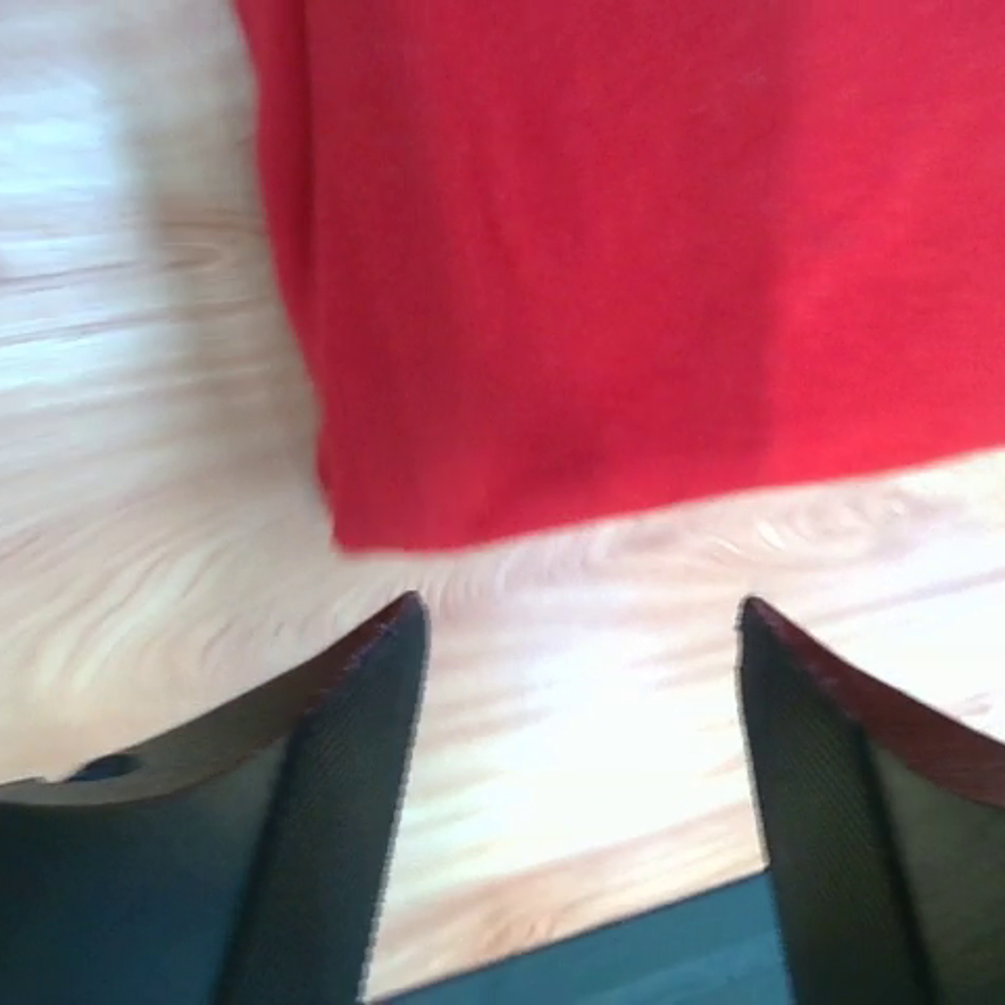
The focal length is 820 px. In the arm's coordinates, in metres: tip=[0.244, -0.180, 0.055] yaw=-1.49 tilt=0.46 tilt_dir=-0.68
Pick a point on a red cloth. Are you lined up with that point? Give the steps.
Red cloth: pixel (616, 256)
Going straight down, the gripper lands at: (527, 520)
Offset right in the image ≈ 0.019 m
Offset up in the image ≈ 0.056 m
Image right, in the arm's axes = (cos(yaw), sin(yaw)) = (cos(-1.49), sin(-1.49)) = (0.081, -0.997)
Image up, in the arm's axes = (-sin(yaw), cos(yaw)) = (0.997, 0.081)
Move = offset right * image right + offset up * image up = 0.019 * (0.081, -0.997) + 0.056 * (0.997, 0.081) = (0.057, -0.014) m
Target = tip + move = (0.244, -0.180) + (0.057, -0.014) = (0.301, -0.194) m
Length of the move = sqrt(0.057^2 + (-0.014)^2) = 0.059 m
Lined up (within 0.02 m)? 0.059 >= 0.02, so no
